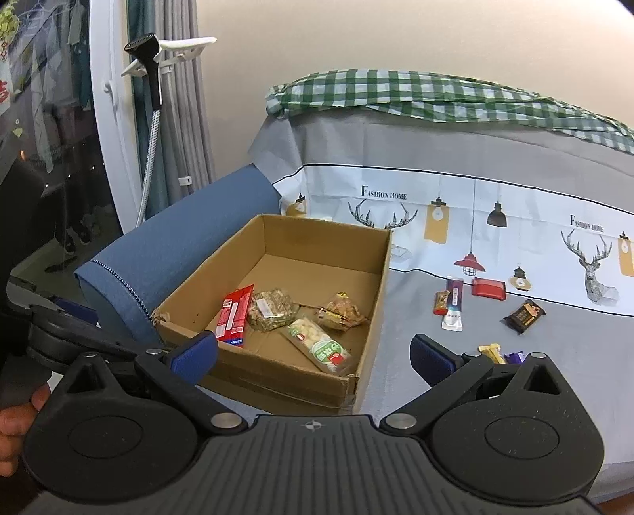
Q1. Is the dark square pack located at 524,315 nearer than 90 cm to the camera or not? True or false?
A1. true

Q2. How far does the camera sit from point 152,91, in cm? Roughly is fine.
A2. 70

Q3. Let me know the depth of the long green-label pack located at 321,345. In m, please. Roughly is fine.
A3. 0.41

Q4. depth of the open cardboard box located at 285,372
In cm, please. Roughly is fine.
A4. 31

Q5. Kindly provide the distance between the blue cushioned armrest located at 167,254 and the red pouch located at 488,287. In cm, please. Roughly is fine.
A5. 64

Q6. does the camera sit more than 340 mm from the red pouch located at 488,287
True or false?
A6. true

